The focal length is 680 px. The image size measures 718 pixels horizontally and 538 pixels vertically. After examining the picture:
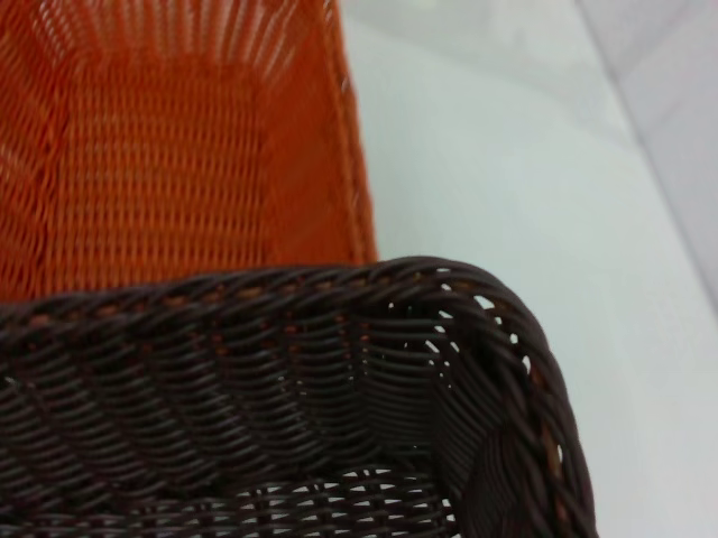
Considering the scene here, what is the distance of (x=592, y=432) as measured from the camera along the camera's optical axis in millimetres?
381

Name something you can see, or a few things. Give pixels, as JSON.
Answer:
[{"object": "orange basket", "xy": [169, 147]}]

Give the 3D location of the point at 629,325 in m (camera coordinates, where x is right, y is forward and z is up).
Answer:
(0.167, 0.434, -0.035)

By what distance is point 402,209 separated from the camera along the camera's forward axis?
426 mm

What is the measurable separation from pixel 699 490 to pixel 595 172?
9.11 inches

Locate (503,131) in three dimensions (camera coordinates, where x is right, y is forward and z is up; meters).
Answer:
(0.099, 0.497, 0.101)

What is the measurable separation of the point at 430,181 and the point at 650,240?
16.7 cm

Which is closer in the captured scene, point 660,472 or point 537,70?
point 660,472

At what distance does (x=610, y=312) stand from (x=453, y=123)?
168mm

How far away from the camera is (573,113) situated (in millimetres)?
533

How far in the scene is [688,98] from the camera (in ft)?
1.631

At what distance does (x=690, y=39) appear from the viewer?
0.491 metres

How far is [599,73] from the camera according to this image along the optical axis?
0.570 m

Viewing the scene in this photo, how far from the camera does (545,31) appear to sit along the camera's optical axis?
58.3 centimetres

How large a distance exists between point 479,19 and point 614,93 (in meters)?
0.126

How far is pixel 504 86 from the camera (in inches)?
20.64

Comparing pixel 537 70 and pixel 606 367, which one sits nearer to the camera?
pixel 606 367
